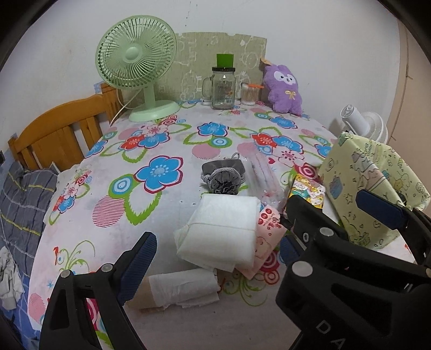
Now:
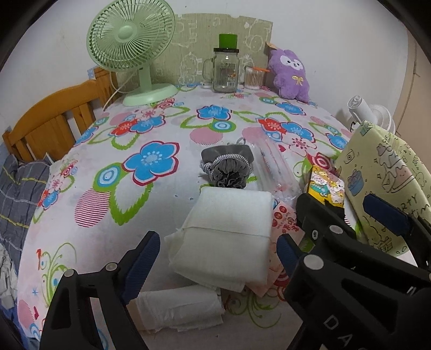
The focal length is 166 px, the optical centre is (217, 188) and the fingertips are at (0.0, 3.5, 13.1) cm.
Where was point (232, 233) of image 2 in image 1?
[226, 228]
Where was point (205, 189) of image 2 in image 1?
[204, 195]
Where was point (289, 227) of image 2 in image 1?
[273, 225]
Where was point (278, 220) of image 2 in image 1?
[264, 220]
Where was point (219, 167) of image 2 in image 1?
[216, 178]
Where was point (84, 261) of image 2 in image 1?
[102, 255]
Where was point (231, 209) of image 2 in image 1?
[225, 210]
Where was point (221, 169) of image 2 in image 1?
[218, 179]
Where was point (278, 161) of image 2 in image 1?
[266, 172]
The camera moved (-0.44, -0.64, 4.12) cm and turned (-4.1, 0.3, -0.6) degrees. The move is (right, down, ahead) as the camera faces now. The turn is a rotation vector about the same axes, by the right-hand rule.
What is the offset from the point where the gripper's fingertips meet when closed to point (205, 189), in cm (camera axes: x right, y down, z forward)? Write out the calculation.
Same point in image 1: (204, 195)
Lens distortion: small
Corrected for the turn = (204, 195) rotated by (4.1, -0.3, 0.6) degrees = (203, 183)
Parallax in y = 183 - 189 = -6 px, too small to triangulate
Depth: about 15.4 cm
Right of the camera = (x - centre x) * depth / focal length = (205 - 217) * 15.4 / 166 = -1.1 cm
Down from the camera = (y - centre y) * depth / focal length = (189 - 188) * 15.4 / 166 = 0.1 cm
From the fingertips = (right, down, depth) - fingertips = (-1.1, 0.1, 15.4) - (0.0, 3.5, 13.1) = (-1.1, -3.4, 2.3) cm
Between the fingers? no
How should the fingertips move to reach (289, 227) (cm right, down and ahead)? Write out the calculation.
Same point in image 1: (273, 225)
Lens distortion: too large to triangulate
Depth: about 14.1 cm
Right of the camera: about 6.7 cm
Down from the camera: about 3.6 cm
From the fingertips = (right, down, depth) - fingertips = (6.7, 3.6, 14.1) - (0.0, 3.5, 13.1) = (6.7, 0.1, 1.0) cm
Between the fingers? no
